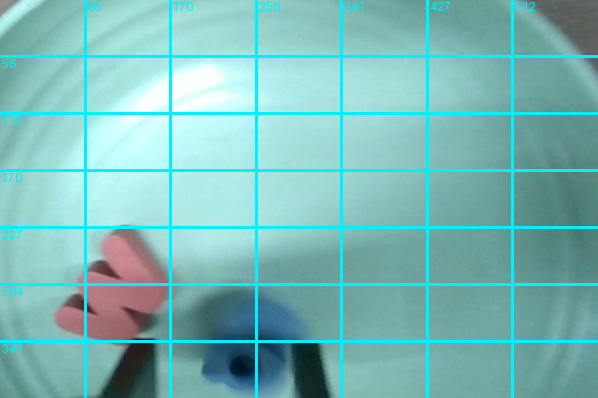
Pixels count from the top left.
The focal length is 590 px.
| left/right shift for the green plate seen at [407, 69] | right: 4.9 cm |
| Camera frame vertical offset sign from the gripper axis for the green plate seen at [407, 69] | up |
